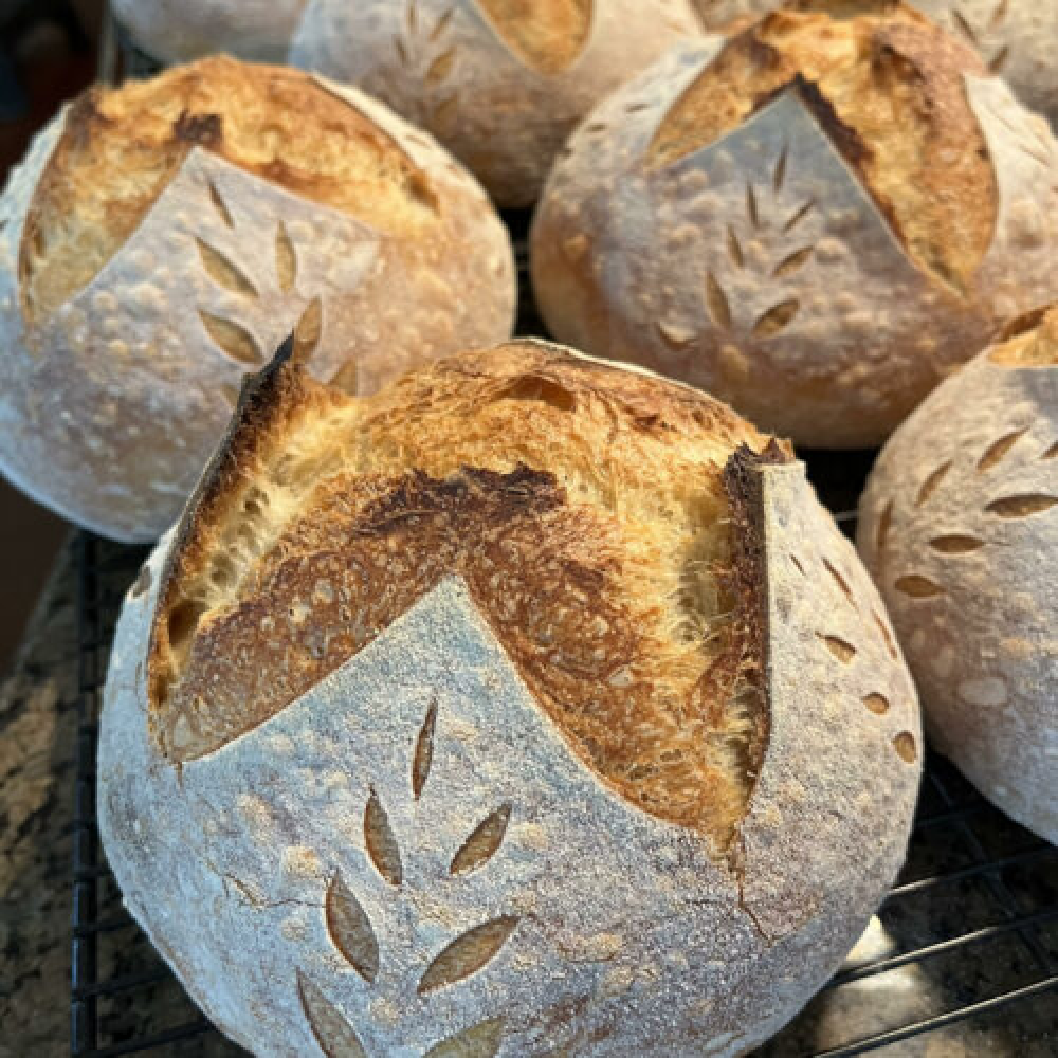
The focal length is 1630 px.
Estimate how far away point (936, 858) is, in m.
0.537
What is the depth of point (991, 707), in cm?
49.8
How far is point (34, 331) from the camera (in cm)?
55.6
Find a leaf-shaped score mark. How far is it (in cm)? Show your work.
Location: (352, 929)
Edges: (331, 881), (371, 982)
Size in the image = √((371 − 331)² + (982 − 881)²) = 109 px
Physical size ≈ 2.8 cm
Depth = focal length × physical size / size in the image = 1630 × 2.8 / 109 = 41.9 cm
